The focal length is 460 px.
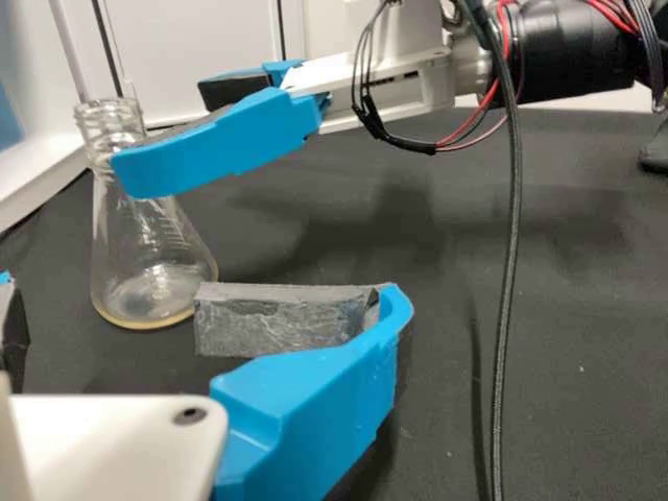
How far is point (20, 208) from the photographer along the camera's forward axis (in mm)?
433

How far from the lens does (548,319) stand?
294mm

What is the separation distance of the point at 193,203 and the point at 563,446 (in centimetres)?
36.9

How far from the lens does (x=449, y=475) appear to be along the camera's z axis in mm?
209

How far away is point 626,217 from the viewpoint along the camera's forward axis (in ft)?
1.314

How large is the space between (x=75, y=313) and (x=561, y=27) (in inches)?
13.38

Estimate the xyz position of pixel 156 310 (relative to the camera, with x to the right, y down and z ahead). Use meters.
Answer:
(-0.108, 0.036, 0.288)

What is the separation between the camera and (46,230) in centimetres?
42.2

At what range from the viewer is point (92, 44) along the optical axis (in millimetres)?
521

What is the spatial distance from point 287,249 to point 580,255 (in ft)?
0.735

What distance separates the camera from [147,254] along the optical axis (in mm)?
280

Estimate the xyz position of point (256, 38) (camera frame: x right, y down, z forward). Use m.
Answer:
(-0.095, -0.270, 0.594)

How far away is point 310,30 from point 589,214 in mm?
486

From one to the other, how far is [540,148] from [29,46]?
57.7 centimetres

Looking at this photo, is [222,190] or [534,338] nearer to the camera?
[534,338]

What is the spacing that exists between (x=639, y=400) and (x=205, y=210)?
363 mm

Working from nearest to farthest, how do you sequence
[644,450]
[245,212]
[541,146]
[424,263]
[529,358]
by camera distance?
1. [644,450]
2. [529,358]
3. [424,263]
4. [245,212]
5. [541,146]

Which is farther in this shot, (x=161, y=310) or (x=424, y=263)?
(x=424, y=263)

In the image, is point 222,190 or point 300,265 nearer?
point 300,265

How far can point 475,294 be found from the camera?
31.7 centimetres

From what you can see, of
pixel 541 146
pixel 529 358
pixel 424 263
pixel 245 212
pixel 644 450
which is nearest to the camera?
pixel 644 450

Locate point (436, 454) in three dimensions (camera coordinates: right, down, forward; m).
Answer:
(0.049, 0.094, 0.218)

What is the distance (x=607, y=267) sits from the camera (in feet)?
1.112
